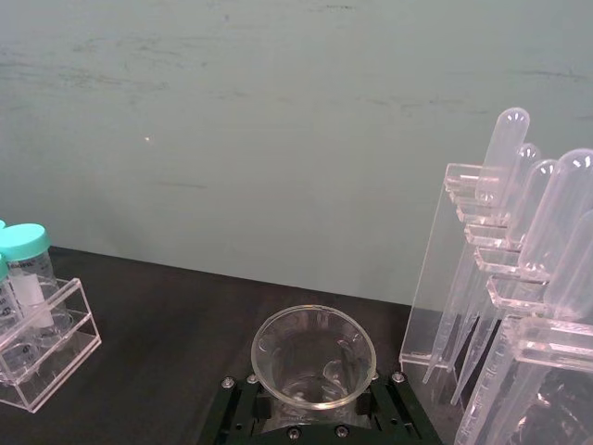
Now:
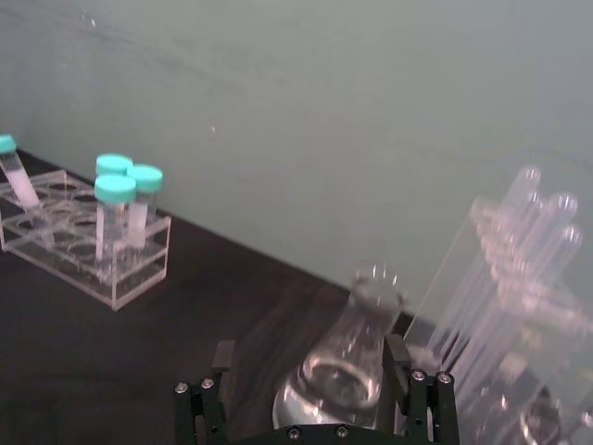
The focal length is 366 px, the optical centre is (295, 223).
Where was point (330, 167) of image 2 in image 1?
[286, 149]
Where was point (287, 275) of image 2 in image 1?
[254, 297]
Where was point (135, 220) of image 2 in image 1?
[27, 295]
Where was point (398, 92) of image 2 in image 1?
[338, 44]
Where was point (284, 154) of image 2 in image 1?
[232, 147]
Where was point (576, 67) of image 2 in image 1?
out of view
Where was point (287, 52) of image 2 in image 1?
[200, 30]
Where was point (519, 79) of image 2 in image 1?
out of view
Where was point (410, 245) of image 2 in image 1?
[395, 213]
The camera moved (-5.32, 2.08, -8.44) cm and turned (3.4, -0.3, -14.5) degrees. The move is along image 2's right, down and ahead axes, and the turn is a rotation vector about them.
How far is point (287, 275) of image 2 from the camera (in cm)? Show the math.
Same point in image 1: (254, 297)
Lens distortion: small
With the camera's turn undone = (254, 297) rotated by (-3.4, 0.3, 14.5) degrees = (235, 307)
Disparity in x = 235 − 287 = -52 px
Pixels from centre = 235 − 295 = -60 px
Depth = (focal length × move right − pixels from centre × move ahead) / disparity = (366 × (-5.32) − (-60) × (-8.44)) / (-52) = (-1947.12 − 506.4) / (-52) = -2453.52 / (-52) = 47.2 cm
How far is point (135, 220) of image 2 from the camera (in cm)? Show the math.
Same point in image 1: (27, 295)
Lens distortion: small
With the camera's turn undone = (27, 295) rotated by (-3.4, 0.3, 14.5) degrees = (16, 247)
Disparity in x = 16 − 135 = -119 px
Pixels from centre = 16 − 295 = -279 px
Depth = (focal length × move right − pixels from centre × move ahead) / disparity = (366 × (-5.32) − (-279) × (-8.44)) / (-119) = (-1947.12 − 2354.76) / (-119) = -4301.88 / (-119) = 36.2 cm
